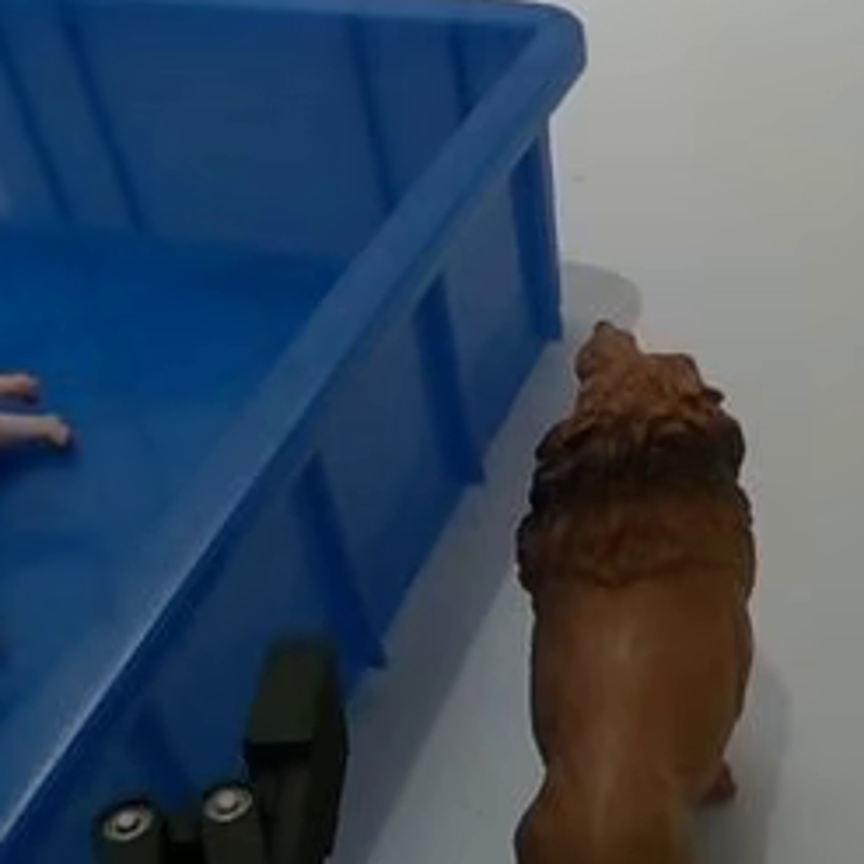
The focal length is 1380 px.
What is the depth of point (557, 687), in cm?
18.0
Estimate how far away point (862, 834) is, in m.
0.215
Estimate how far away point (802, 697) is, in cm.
23.5
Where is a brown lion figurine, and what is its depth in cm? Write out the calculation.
Position in the image: (638, 564)
Opposite edges: (532, 637), (749, 640)
Size in pixels = √((749 - 532)² + (640 - 637)²) = 217 px
Actual size ≈ 3.0 cm
Distance = focal length · actual size / size in pixels = 1380 · 3.0 / 217 = 19.1 cm
